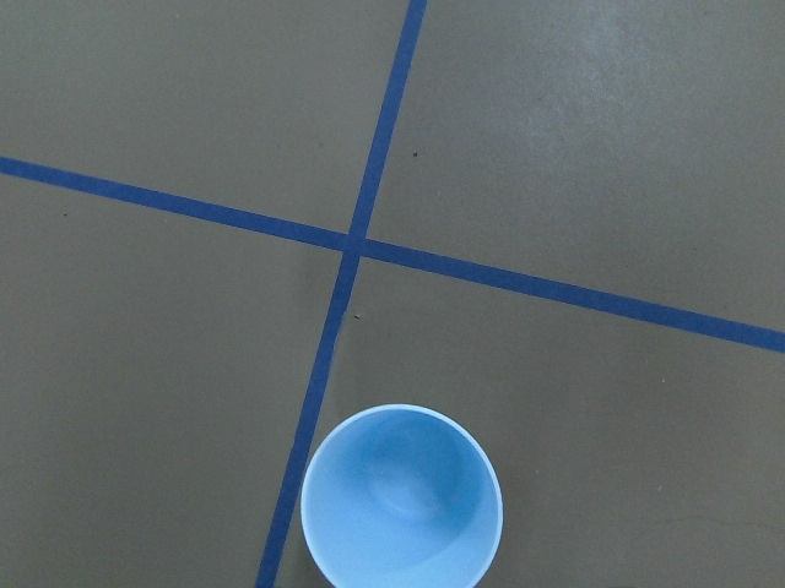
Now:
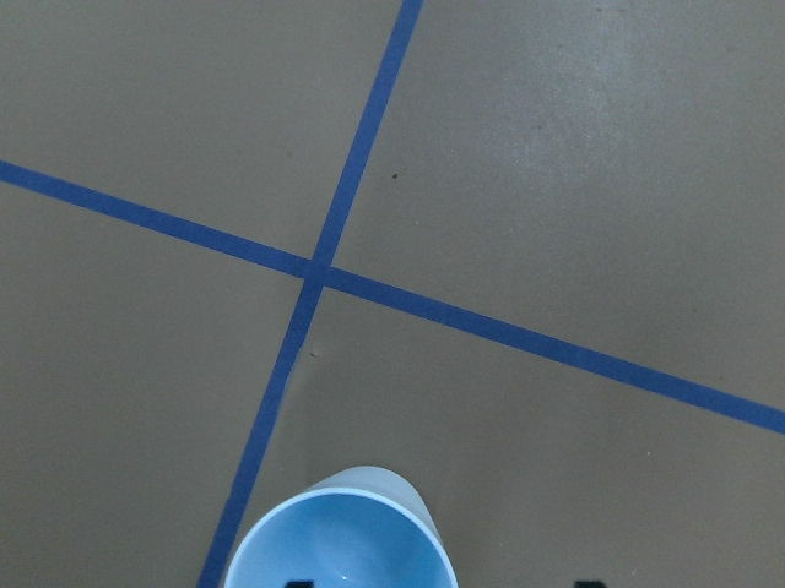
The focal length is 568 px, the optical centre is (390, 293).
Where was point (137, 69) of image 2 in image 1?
[183, 83]
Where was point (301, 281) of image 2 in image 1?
[340, 253]
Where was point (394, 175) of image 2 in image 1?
[414, 154]
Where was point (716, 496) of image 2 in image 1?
[729, 413]
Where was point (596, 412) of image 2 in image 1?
[613, 346]
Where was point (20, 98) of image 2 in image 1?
[83, 118]
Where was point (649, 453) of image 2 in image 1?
[664, 379]
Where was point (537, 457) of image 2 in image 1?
[563, 391]
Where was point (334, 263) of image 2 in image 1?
[368, 236]
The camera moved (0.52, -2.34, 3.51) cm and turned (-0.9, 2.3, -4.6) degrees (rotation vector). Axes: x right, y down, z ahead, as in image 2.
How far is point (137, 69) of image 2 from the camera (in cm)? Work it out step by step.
In image 1: (183, 83)
Lens distortion: small
With the camera's turn undone = (183, 83) rotated by (0.9, -2.3, 4.6) degrees = (174, 52)
Parallax in x = 174 - 137 = 37 px
Pixels from centre = 174 - 390 = -216 px
Depth = (focal length * move right - pixels from centre * move ahead) / parallax = (568 * 0.52 - (-216) * 3.51) / 37 = (295.36 - (-758.16)) / 37 = 1053.52 / 37 = 28.5 cm
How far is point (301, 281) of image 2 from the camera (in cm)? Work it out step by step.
In image 1: (340, 253)
Lens distortion: small
With the camera's turn undone = (340, 253) rotated by (0.9, -2.3, 4.6) degrees = (321, 239)
Parallax in y = 239 - 281 = -42 px
Pixels from centre = 239 - 293 = -54 px
Depth = (focal length * move down - pixels from centre * move ahead) / parallax = (568 * (-2.34) - (-54) * 3.51) / (-42) = (-1329.12 - (-189.54)) / (-42) = -1139.58 / (-42) = 27.1 cm
